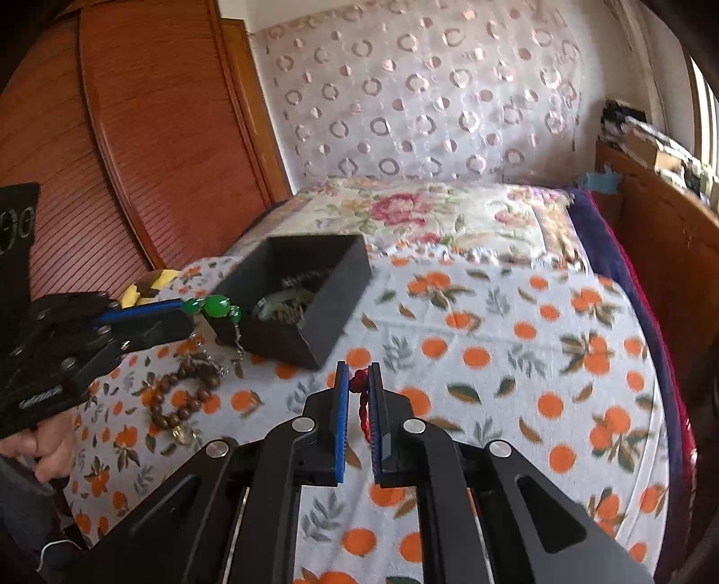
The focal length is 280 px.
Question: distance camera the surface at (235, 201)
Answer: 44.5 in.

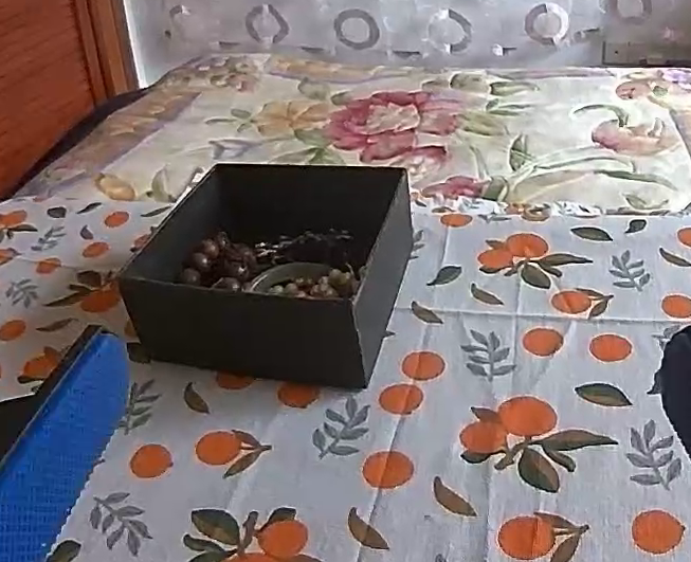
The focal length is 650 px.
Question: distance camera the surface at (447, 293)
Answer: 14.5 in.

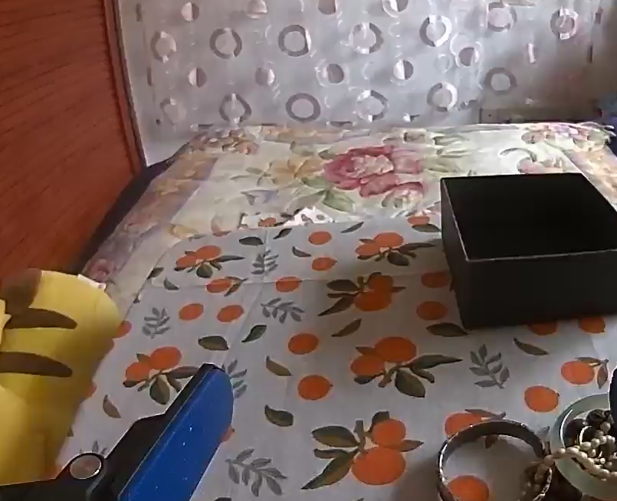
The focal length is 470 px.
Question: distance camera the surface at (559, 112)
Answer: 77.6 in.

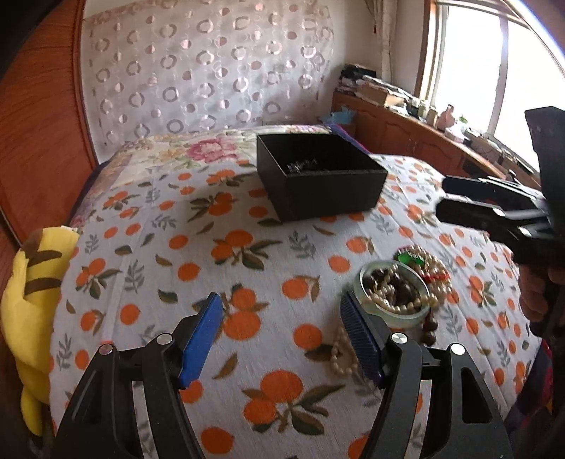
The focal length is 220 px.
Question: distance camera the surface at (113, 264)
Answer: 6.8 in.

